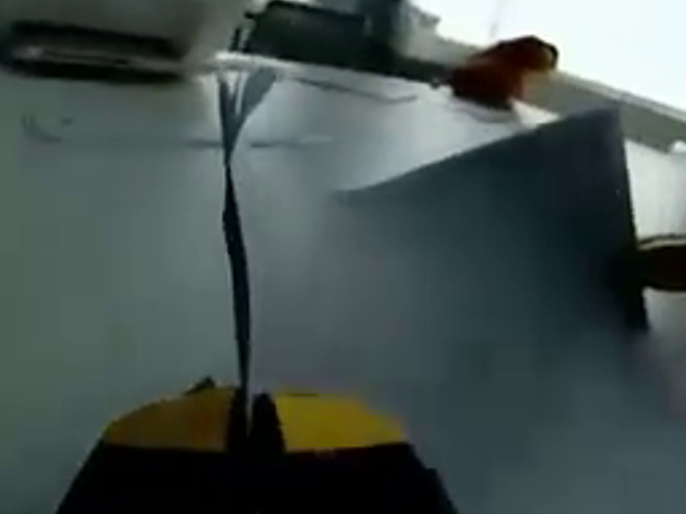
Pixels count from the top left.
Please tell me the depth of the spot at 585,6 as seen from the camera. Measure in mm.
2227 millimetres
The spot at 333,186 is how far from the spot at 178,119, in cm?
16.9 centimetres
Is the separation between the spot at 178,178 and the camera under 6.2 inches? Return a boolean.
false
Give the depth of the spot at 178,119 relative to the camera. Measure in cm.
48.1 centimetres
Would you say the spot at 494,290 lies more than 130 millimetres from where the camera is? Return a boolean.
true
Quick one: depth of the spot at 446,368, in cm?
21.7 centimetres
